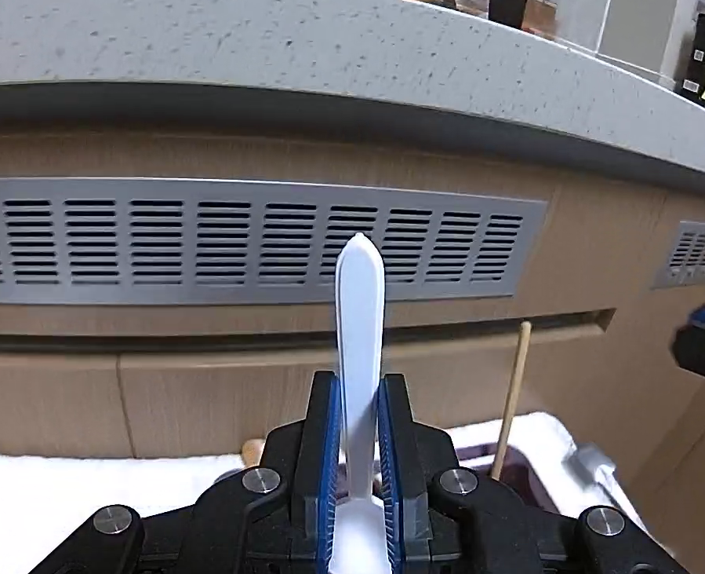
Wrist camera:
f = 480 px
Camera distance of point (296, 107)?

It's 0.235 m away.

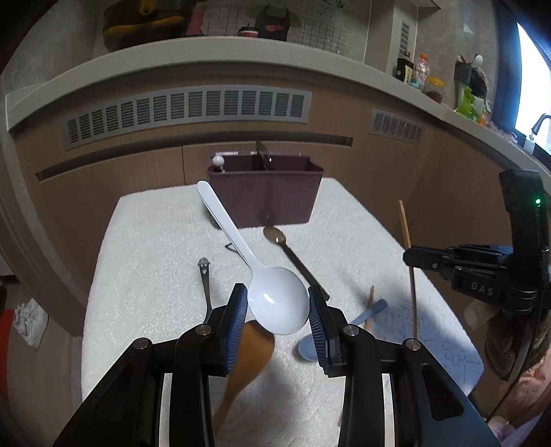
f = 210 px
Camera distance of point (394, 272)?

It's 0.314 m away.

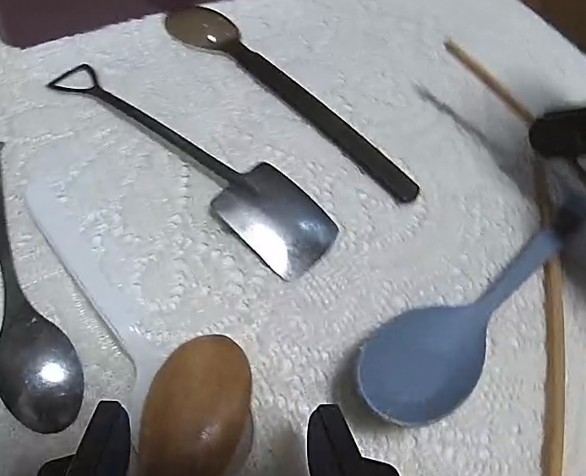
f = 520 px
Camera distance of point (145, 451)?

It's 0.126 m away.

